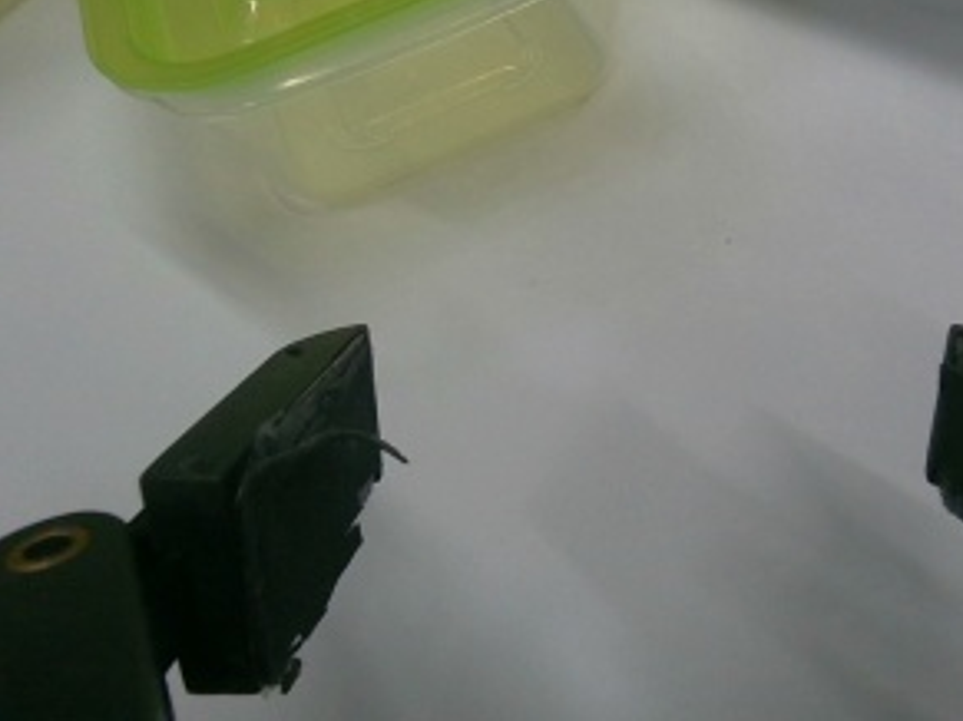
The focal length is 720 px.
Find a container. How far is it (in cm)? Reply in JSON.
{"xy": [365, 47], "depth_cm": 12.2}
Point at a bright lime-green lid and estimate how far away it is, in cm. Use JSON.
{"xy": [170, 14], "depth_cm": 13.8}
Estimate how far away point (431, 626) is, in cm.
11.9
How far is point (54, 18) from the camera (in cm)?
21.4
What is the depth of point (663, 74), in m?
0.175
